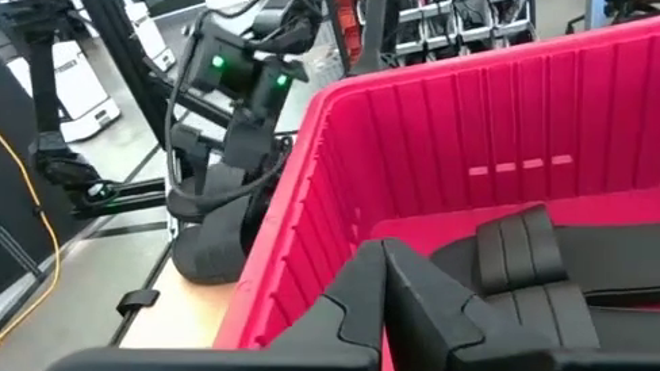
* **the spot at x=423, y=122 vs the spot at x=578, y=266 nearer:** the spot at x=578, y=266
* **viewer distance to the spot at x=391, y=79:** 48.5 cm
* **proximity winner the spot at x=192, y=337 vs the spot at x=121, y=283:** the spot at x=192, y=337
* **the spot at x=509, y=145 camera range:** 50.3 cm
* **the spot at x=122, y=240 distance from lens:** 241.2 cm
